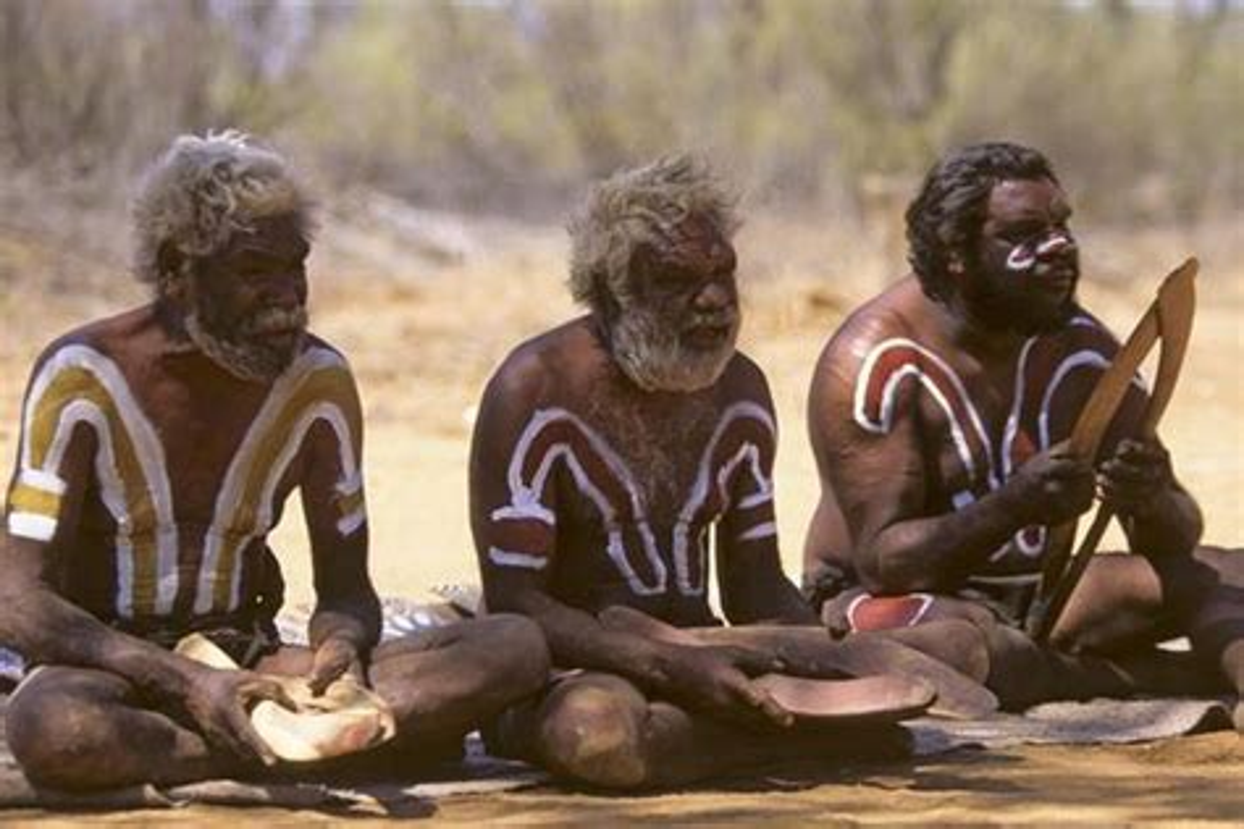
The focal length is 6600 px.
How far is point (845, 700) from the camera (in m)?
12.305
